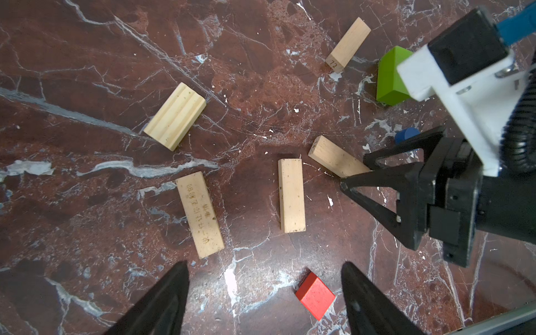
> What is the longest dimension of the numbered plank located at x=196, y=201 (mm)? Number only.
75
> Check the length of the grooved pale block located at x=168, y=127. Give it in mm. Number only.
60
> The lime-green block located at x=391, y=93 and the numbered plank located at x=196, y=201: which of them is farther from the lens?
lime-green block
